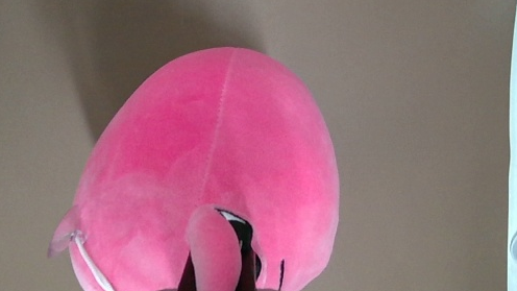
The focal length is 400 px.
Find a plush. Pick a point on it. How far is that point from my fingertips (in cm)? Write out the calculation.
Where the fingertips would meet: at (221, 271), depth ~ 16.4 cm
Plush: at (221, 136), depth ~ 18.1 cm
Ahead = object depth - fingertip depth = 18.1 - 16.4 = 1.7 cm
Right of the fingertips ~ -0.1 cm
Down from the fingertips ~ -5.5 cm
Distance = sqrt(ahead**2 + right**2 + down**2) = sqrt(1.7**2 + (-0.1)**2 + (-5.5)**2) = 5.8 cm
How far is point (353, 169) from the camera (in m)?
0.400
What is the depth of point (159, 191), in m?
0.172
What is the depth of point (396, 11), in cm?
36.9
